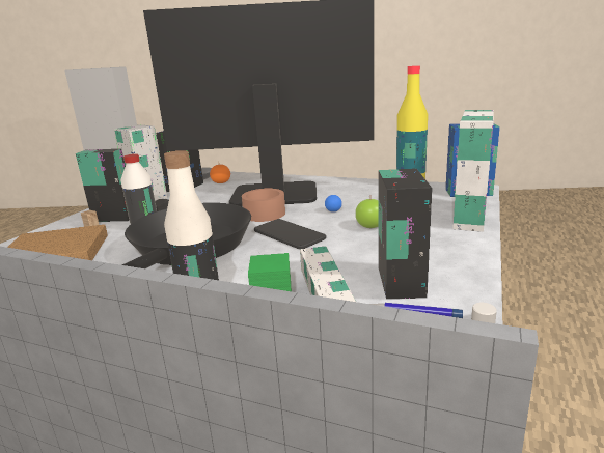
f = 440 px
Please estimate how far the spot at pixel <302, 230> lies from the cylinder at <484, 312>. -> 41.4 cm
Identify whichever of the bottle at <137, 189> and the cylinder at <484, 312> lies farther from the camera. -> the bottle
Tell me whether the box at <472, 169> is closer to the camera than the spot at pixel <410, 234>. True or false? -> false
Need the closer of the spot at pixel <302, 230> and the spot at pixel <405, 437> to the camera. -> the spot at pixel <405, 437>
Does the spot at pixel <294, 365> fall at a range of less than 90 cm from the camera? True or false? -> true
